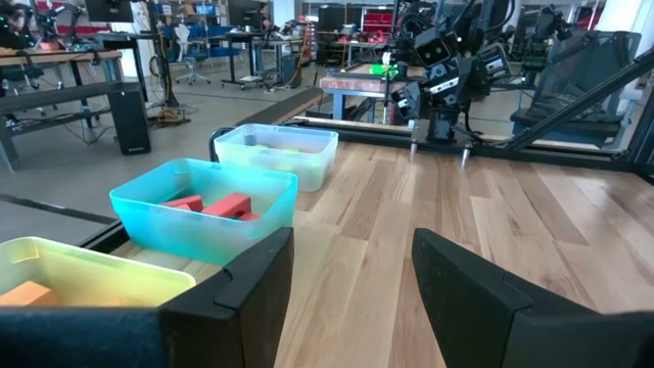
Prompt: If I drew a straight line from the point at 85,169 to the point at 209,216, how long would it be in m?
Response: The distance from the point at 85,169 to the point at 209,216 is 3.19 m.

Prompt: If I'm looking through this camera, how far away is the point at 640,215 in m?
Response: The point at 640,215 lies at roughly 0.48 m from the camera.

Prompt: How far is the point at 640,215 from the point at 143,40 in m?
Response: The point at 640,215 and the point at 143,40 sit about 5.36 m from each other.

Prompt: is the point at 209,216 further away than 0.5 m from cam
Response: No

